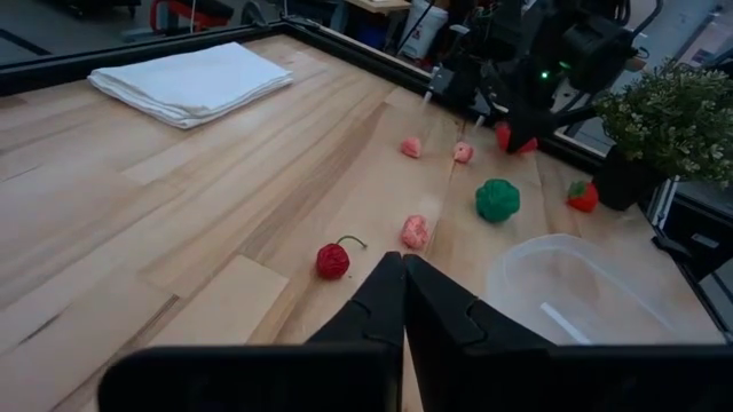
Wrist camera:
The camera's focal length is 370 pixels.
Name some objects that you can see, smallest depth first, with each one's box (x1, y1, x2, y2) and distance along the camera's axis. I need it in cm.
red cherry: [316, 236, 366, 279], 28.0 cm
pink crumpled object: [401, 215, 429, 249], 34.0 cm
clear plastic lid: [483, 235, 677, 344], 38.0 cm
folded white cloth: [88, 42, 292, 128], 40.2 cm
green crumpled ball: [475, 180, 520, 223], 41.6 cm
green potted plant: [593, 61, 733, 211], 48.8 cm
pink crumpled object: [401, 137, 421, 158], 49.1 cm
pink crumpled object: [454, 142, 474, 164], 52.9 cm
red strawberry: [567, 181, 599, 213], 54.5 cm

